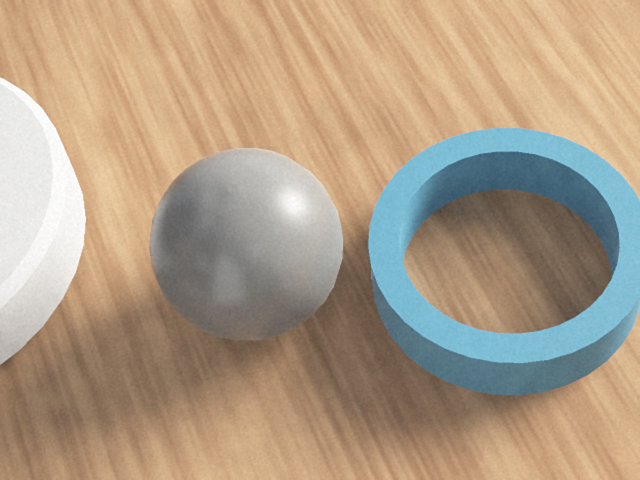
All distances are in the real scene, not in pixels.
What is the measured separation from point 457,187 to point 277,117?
3.29 inches

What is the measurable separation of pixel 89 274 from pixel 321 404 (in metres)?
0.105

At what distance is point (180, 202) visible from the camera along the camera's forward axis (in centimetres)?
39.5

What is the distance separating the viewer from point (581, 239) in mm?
446

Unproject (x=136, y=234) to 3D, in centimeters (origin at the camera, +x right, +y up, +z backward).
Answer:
(-7.1, 0.2, -46.5)

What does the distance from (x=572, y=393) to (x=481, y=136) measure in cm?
10.0

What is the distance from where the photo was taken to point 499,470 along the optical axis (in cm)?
40.0

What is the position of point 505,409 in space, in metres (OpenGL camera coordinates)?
(0.063, -0.058, -0.412)

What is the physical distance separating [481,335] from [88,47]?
227 mm

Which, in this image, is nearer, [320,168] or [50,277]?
[50,277]

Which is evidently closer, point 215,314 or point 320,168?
point 215,314

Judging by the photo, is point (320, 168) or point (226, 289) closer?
point (226, 289)

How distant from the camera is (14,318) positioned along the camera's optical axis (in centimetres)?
42.5

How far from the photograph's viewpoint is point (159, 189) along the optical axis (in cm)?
47.6

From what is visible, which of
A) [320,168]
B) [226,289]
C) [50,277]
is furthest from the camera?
[320,168]

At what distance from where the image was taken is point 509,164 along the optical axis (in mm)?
448

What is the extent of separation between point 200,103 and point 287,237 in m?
0.130

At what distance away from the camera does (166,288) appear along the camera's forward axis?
40.3cm

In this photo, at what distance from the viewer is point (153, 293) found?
0.450 m

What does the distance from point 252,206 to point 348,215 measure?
0.081 meters

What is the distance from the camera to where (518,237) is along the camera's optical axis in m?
0.449

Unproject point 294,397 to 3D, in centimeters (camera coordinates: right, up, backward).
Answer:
(-0.9, -5.5, -42.1)

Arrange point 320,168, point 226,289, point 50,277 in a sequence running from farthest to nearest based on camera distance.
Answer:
point 320,168 > point 50,277 > point 226,289
